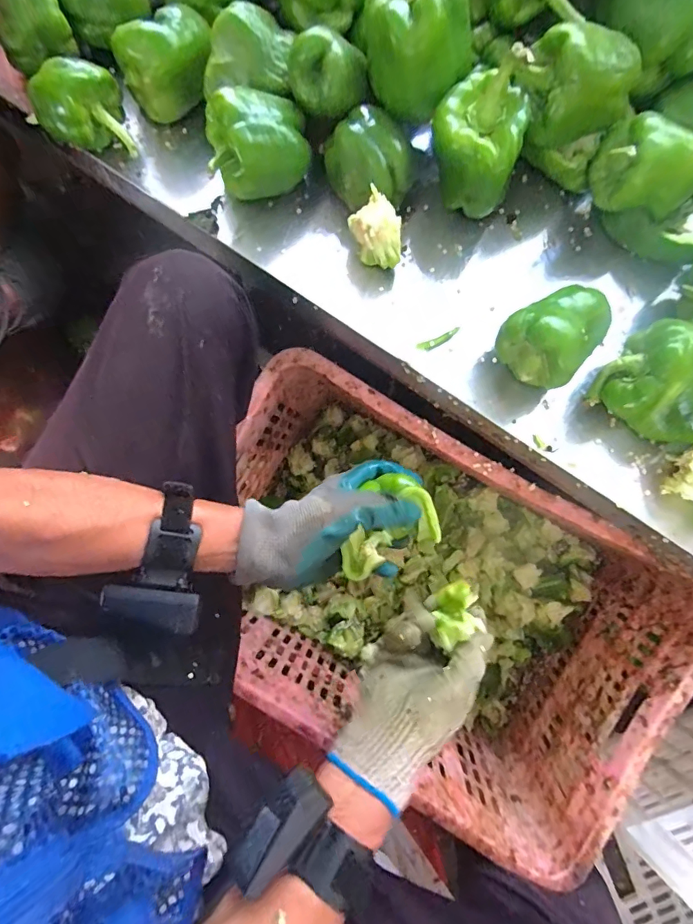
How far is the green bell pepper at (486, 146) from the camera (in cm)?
39.0
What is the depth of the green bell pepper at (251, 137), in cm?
41.7
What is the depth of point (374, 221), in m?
0.40
